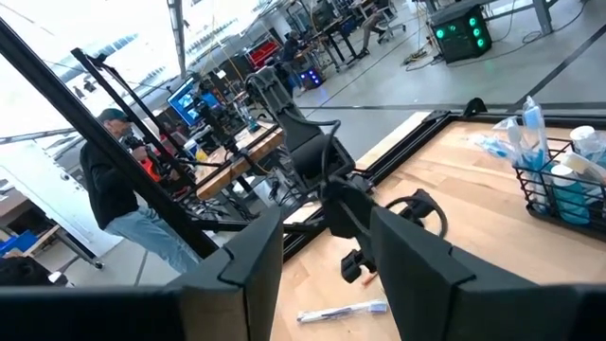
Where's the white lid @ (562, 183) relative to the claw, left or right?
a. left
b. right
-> b
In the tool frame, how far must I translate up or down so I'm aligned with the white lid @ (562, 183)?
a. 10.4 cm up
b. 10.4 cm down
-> b
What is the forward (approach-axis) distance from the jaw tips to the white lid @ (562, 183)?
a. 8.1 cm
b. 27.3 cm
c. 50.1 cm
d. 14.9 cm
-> b
